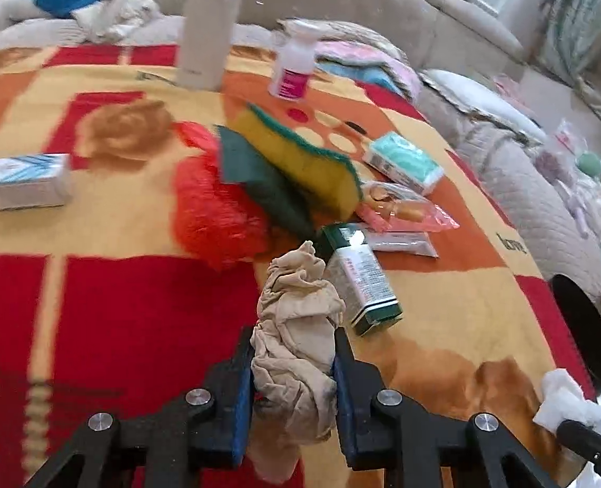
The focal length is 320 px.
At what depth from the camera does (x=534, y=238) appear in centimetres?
82.0

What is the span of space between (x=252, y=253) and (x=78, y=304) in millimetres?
103

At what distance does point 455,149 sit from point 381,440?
4.426ft

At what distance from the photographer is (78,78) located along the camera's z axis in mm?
305

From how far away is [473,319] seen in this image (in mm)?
221

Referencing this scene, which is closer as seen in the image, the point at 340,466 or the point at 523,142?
the point at 340,466

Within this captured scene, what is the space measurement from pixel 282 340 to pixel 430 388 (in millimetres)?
126

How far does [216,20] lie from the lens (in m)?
0.291

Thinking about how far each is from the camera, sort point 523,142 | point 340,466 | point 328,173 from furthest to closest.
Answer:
point 523,142 → point 328,173 → point 340,466

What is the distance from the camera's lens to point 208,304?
0.170 m

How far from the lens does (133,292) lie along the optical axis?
0.522 ft

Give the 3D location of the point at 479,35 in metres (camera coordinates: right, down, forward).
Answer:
(1.078, -1.266, 1.430)

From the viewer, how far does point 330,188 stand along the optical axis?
197 mm

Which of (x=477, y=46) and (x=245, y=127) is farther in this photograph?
(x=477, y=46)

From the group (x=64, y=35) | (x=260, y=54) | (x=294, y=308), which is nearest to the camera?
(x=294, y=308)

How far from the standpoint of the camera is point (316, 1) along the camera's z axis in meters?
1.206

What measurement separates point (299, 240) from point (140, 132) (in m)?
0.182

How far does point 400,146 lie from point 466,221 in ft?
0.345

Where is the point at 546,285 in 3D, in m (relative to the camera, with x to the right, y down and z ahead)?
(0.300, 0.045, 0.309)

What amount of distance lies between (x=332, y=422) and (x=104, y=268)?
15.0cm

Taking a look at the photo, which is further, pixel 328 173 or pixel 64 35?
pixel 64 35

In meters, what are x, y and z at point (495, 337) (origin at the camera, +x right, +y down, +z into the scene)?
(0.155, 0.071, 0.214)

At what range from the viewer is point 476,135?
1.154 meters
